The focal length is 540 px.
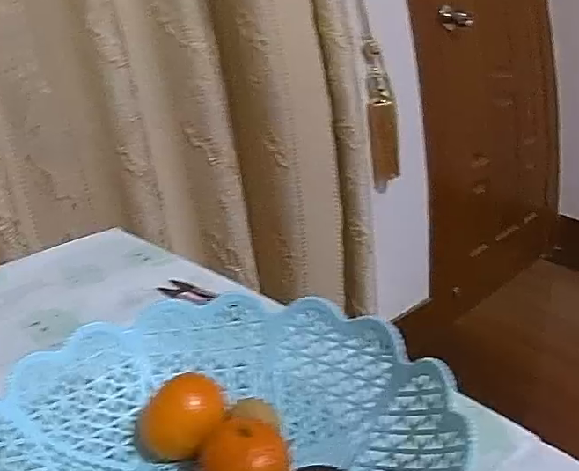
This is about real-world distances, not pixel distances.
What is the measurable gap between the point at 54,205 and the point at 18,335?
0.457m

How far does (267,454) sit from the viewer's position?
20.5 cm

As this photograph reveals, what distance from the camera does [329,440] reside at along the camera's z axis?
0.783ft

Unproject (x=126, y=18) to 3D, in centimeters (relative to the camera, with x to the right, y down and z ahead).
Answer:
(-21.9, -33.3, 74.5)

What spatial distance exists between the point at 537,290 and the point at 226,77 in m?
1.572

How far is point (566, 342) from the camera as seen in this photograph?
5.349 ft

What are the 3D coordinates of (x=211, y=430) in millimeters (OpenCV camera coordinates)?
(-33, 88, 233)

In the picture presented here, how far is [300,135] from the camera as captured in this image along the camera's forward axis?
0.929m

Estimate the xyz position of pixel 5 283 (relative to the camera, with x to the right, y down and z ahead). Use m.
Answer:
(-0.274, 0.041, 0.475)

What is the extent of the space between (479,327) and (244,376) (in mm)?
1638

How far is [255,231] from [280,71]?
0.953 feet

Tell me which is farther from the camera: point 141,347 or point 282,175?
point 282,175

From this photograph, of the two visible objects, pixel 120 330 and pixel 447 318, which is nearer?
pixel 120 330

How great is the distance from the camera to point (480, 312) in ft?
6.011

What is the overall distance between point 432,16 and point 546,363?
1.038 metres

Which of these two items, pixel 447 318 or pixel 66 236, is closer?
pixel 66 236

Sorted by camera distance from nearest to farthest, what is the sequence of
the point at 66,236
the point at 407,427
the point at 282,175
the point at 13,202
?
the point at 407,427, the point at 13,202, the point at 66,236, the point at 282,175

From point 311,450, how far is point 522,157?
1.904 meters

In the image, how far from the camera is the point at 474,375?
1.508m

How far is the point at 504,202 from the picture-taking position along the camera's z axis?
183.4 cm

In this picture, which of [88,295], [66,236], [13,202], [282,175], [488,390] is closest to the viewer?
[88,295]

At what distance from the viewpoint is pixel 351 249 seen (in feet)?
3.450

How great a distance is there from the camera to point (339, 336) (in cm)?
25.9
